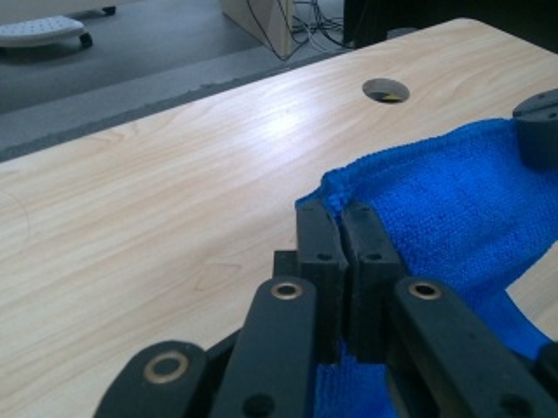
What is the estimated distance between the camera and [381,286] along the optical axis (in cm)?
7.5

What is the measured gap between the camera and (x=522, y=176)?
144 millimetres

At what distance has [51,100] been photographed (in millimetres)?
1366

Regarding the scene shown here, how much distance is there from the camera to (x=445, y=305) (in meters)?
0.063

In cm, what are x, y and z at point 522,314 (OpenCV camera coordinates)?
(14.1, 6.1, 21.2)

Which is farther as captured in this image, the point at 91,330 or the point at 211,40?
the point at 211,40

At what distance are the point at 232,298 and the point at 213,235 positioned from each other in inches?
1.97

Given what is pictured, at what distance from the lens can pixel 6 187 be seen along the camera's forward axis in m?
0.287

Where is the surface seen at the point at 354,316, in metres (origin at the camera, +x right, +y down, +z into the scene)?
(0.016, 0.022, 0.078)

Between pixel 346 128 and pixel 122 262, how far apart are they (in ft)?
0.715

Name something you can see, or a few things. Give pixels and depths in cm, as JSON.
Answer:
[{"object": "towel", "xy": [455, 204], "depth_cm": 11.8}]

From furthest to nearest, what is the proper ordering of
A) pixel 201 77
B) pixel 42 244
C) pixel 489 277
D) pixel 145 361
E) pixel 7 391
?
pixel 201 77
pixel 42 244
pixel 7 391
pixel 489 277
pixel 145 361

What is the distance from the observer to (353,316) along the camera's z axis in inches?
3.10

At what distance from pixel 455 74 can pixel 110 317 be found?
0.414 m

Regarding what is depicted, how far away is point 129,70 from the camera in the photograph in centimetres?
151.3

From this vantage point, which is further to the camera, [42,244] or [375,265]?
[42,244]

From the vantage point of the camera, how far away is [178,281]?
0.236m

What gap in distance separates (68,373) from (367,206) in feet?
0.611
